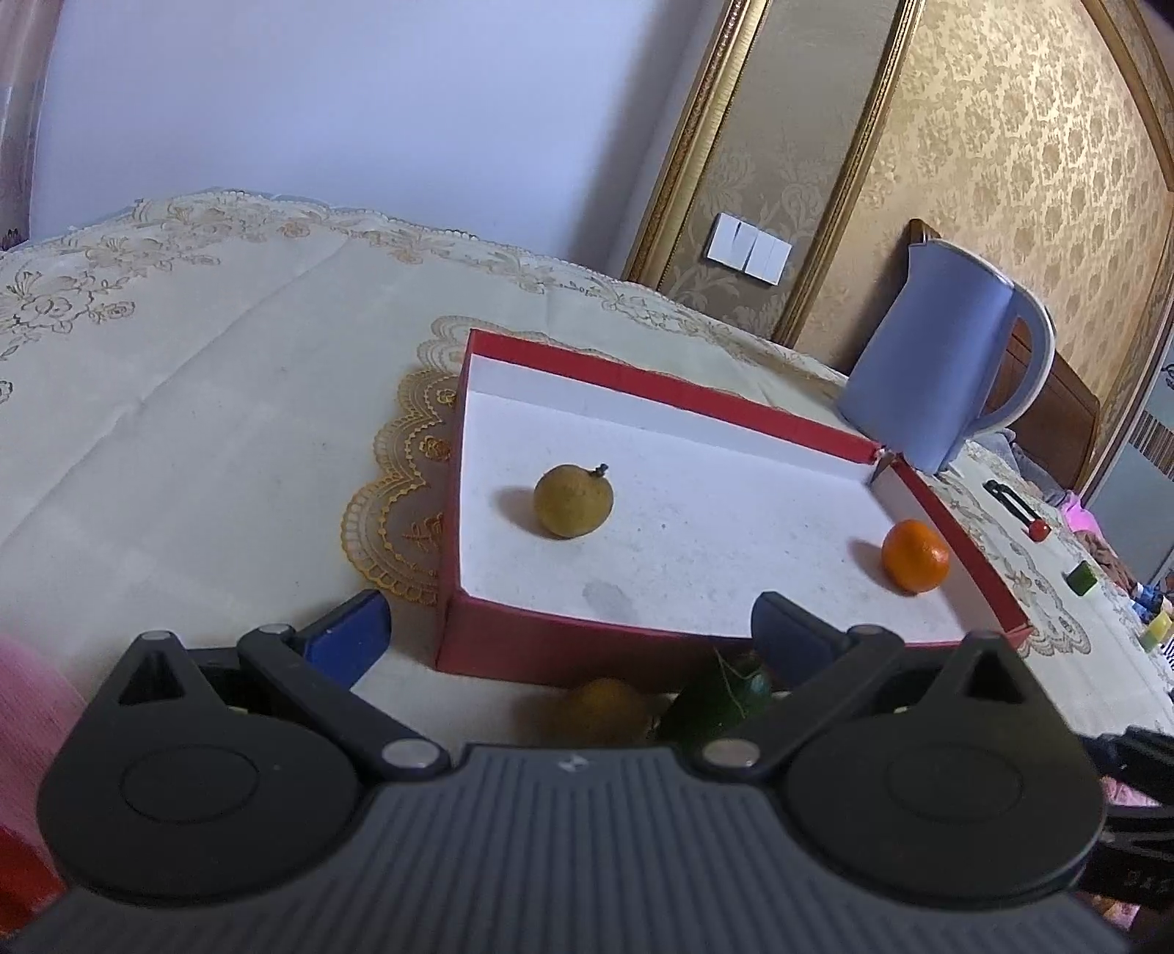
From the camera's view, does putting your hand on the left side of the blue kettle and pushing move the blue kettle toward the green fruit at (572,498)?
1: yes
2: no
2
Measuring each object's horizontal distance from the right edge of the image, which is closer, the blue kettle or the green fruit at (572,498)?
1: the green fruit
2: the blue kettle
2
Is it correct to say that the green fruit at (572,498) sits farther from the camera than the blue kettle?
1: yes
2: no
2
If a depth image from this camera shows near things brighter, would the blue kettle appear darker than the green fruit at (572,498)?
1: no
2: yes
2
